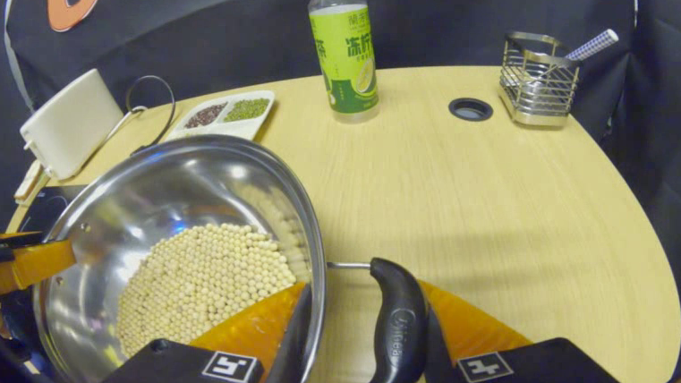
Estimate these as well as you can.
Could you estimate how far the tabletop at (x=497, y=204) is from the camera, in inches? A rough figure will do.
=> ~8 inches.
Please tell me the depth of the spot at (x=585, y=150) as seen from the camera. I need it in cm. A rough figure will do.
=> ~23 centimeters.
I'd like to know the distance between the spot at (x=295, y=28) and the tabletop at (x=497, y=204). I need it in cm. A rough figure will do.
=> ~52 centimeters.
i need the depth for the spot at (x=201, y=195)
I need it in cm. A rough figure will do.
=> ~23 centimeters.
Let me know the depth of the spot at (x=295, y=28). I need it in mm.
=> ~489 millimeters.
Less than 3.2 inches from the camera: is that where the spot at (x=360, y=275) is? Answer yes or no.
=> No.
